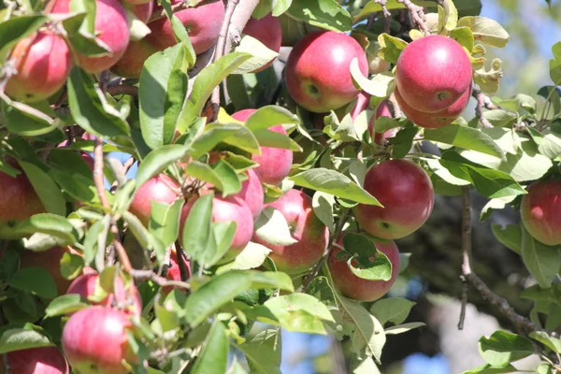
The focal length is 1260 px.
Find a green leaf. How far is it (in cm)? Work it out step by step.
Position in the image: (162, 94)
Edge pixels: (152, 149), (170, 47)
Size in pixels = √((170 − 152)² + (149 − 47)²) = 104 px
Actual size ≈ 7.6 cm
Depth = focal length × actual size ÷ size in pixels = 1260 × 7.6 ÷ 104 = 92.1 cm
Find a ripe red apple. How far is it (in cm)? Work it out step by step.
Position in the image: (299, 232)
Edge pixels: (297, 190), (297, 273)
Size in pixels = 273 − 190 = 83 px
Actual size ≈ 7.4 cm
Depth = focal length × actual size ÷ size in pixels = 1260 × 7.4 ÷ 83 = 112.3 cm
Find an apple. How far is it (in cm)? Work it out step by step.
Position in the image: (323, 70)
Edge pixels: (303, 106), (345, 34)
Size in pixels = √((345 − 303)² + (106 − 34)²) = 83 px
Actual size ≈ 8.1 cm
Depth = focal length × actual size ÷ size in pixels = 1260 × 8.1 ÷ 83 = 123.0 cm
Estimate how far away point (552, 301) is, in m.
1.370
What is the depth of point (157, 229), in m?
0.862
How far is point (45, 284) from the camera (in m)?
0.940
